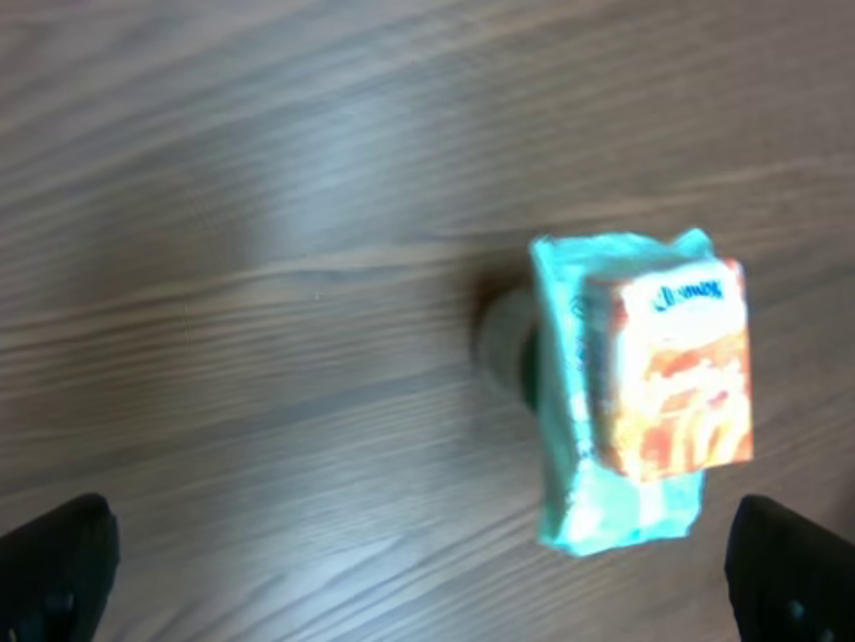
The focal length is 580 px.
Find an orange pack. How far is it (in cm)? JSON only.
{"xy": [670, 384], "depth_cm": 20.3}
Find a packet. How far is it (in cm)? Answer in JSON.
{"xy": [608, 510], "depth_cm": 22.6}
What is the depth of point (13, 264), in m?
0.26
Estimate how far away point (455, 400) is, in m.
0.33
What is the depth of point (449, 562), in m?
0.34
